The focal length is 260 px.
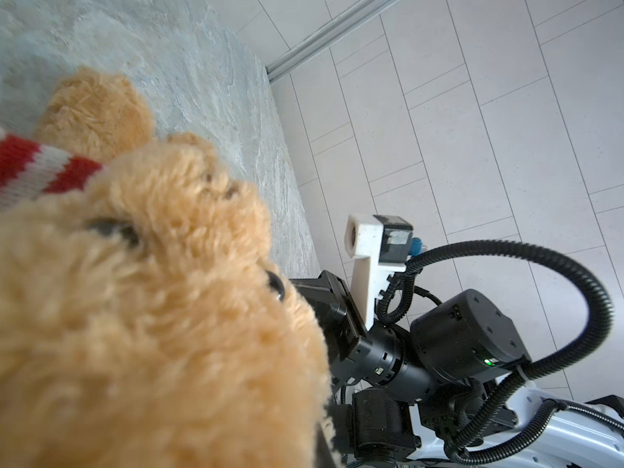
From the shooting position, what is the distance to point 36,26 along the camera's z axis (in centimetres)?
20.5

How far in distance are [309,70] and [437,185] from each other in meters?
0.459

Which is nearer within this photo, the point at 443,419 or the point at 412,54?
the point at 443,419

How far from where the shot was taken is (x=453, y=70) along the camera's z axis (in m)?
0.662

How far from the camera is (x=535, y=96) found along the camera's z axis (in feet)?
2.023

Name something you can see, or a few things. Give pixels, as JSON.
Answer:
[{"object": "fur", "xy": [125, 324]}]

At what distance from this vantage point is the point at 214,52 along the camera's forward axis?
1.584 ft

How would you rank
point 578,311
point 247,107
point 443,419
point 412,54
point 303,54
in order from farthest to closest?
1. point 303,54
2. point 412,54
3. point 578,311
4. point 247,107
5. point 443,419

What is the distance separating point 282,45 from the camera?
723 mm

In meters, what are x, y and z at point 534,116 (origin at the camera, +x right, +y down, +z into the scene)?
(0.460, -0.227, 0.617)

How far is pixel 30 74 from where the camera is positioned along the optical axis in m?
0.189

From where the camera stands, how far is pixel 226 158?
41.5 cm

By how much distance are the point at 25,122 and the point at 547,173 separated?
82.1cm

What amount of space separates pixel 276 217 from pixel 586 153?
627 mm

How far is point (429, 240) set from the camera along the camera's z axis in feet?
2.216

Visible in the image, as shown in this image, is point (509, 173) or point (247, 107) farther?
point (509, 173)

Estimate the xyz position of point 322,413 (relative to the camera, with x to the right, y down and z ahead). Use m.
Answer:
(0.003, 0.046, 0.070)

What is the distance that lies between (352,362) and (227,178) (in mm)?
182
